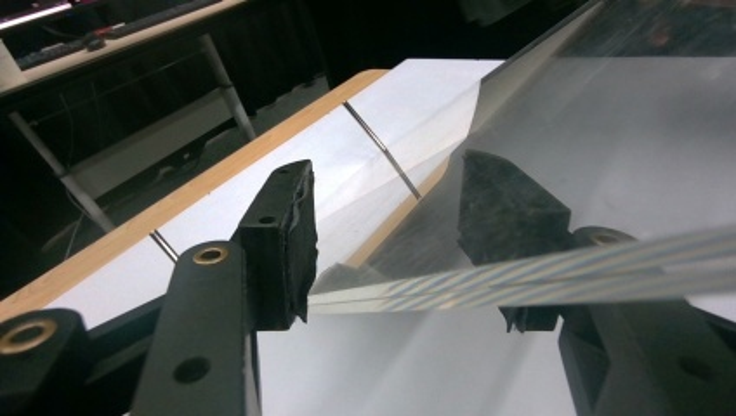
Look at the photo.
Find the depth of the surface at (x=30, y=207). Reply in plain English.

From where the picture was taken, the surface at (x=30, y=207) is about 156.2 cm away.

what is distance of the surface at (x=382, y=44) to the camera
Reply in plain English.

Seen from the camera, the surface at (x=382, y=44) lies at a depth of 132.4 cm.

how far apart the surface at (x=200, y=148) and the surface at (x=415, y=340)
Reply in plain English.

A string stretched from the surface at (x=200, y=148) to the surface at (x=415, y=340) would measure 216.0 cm.

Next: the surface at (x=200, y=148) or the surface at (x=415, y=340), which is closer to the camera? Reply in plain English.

Of the surface at (x=200, y=148) and the surface at (x=415, y=340), the one in front from the camera's view is the surface at (x=415, y=340).

